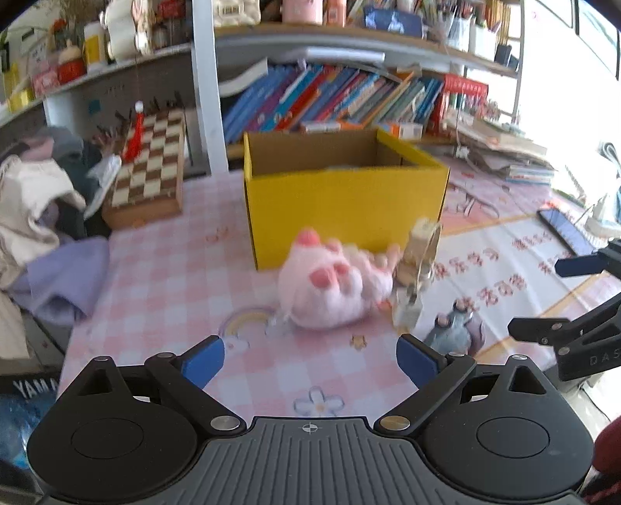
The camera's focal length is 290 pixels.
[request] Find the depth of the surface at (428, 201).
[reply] 32.8 centimeters.
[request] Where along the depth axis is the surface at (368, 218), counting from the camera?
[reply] 32.6 centimeters.
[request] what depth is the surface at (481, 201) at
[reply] 50.7 centimeters.
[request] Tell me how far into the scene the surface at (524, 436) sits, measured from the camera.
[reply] 4.5 centimeters.
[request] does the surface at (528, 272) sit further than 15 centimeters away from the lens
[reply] Yes.
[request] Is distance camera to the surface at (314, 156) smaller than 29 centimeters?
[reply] No.
